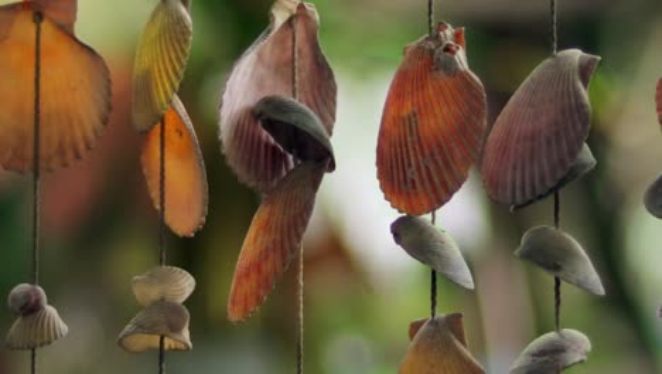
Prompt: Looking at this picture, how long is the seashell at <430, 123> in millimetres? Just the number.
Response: 48

